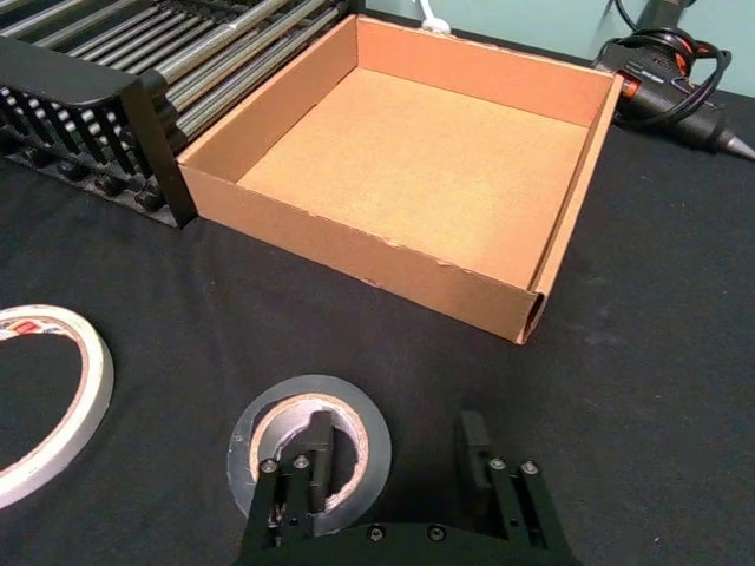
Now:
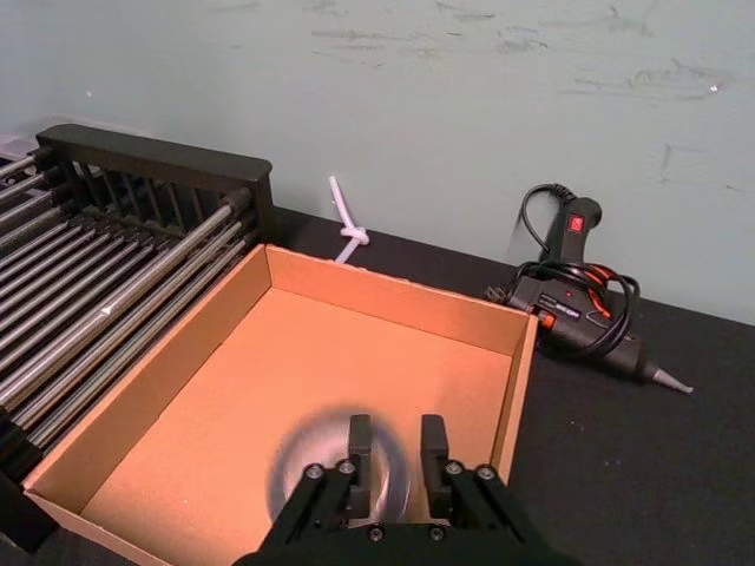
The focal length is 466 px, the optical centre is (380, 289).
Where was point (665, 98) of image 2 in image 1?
out of view
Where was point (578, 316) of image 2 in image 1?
[663, 82]
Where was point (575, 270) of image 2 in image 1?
[667, 36]
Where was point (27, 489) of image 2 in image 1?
[182, 163]
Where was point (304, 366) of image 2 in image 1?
[393, 124]
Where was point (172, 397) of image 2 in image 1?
[278, 139]
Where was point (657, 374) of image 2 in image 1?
[732, 141]
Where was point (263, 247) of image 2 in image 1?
[355, 17]
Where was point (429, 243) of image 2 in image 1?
[509, 41]
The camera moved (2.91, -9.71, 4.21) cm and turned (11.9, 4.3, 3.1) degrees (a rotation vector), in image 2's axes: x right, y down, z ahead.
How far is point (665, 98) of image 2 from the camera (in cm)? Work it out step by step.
Match in image 1: out of view, so can't triangulate
Depth ≈ 29.1 cm
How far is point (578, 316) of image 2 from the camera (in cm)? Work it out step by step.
Match in image 1: (663, 82)
Lens distortion: small
Corrected for the turn = (663, 82) rotated by (-11.9, -4.3, -3.1) degrees = (593, 183)
Shift in y = 183 − 316 = -133 px
Pixels from centre = 183 − 289 = -106 px
Depth = (focal length × move down − pixels from centre × move ahead) ÷ shift = (466 × (-9.71) − (-106) × 4.21) ÷ (-133) = (-4524.86 − (-446.26)) ÷ (-133) = -4078.6 ÷ (-133) = 30.7 cm
